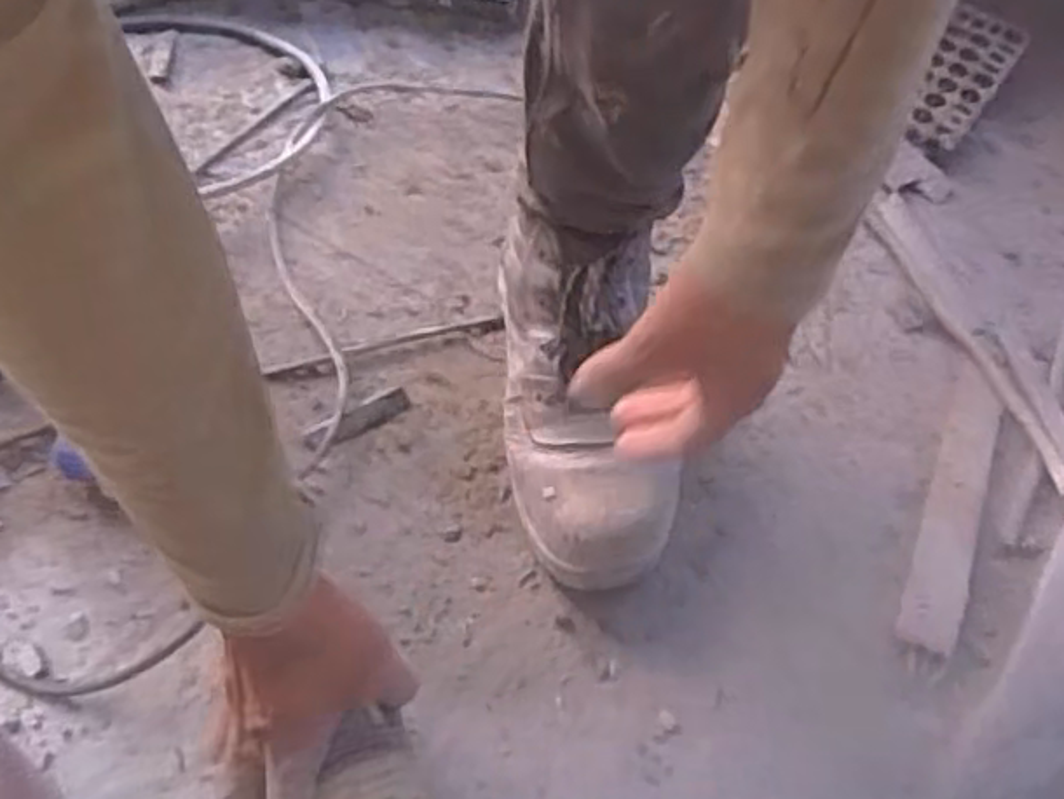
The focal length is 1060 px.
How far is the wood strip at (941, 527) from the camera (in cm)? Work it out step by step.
Opposite edges: (984, 381), (919, 646)
True size ≈ 17.9 cm
Size in the image = √((984 - 919)² + (646 - 381)²) = 273 px
Distance = focal length × true size / size in the image = 1060 × 17.9 / 273 = 69.5 cm
